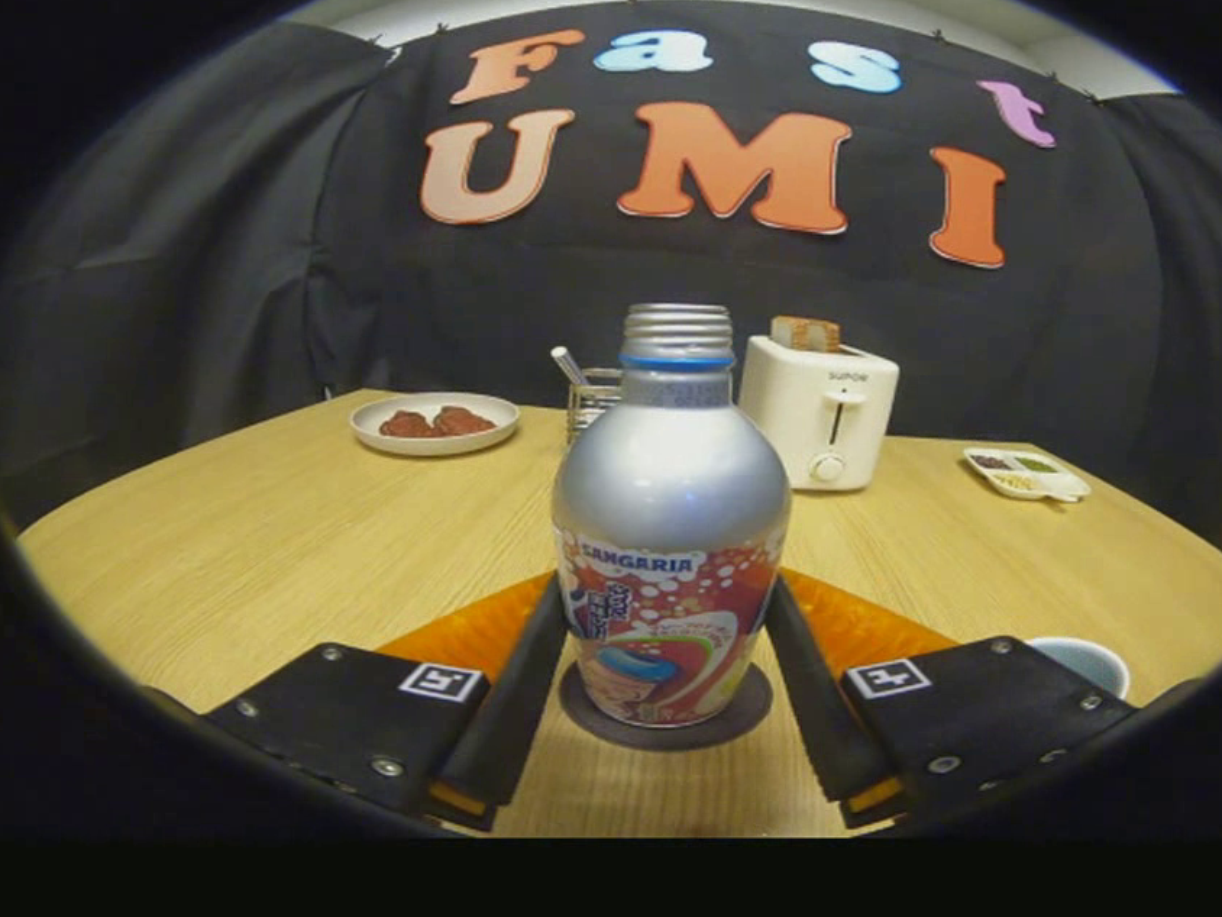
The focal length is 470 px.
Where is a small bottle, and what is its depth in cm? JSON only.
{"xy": [669, 499], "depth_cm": 9.9}
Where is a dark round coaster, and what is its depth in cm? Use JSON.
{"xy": [578, 704], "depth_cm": 15.2}
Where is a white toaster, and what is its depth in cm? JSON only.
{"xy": [817, 397], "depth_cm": 37.6}
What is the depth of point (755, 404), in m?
0.45
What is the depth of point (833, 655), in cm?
8.6
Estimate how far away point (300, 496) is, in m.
0.31
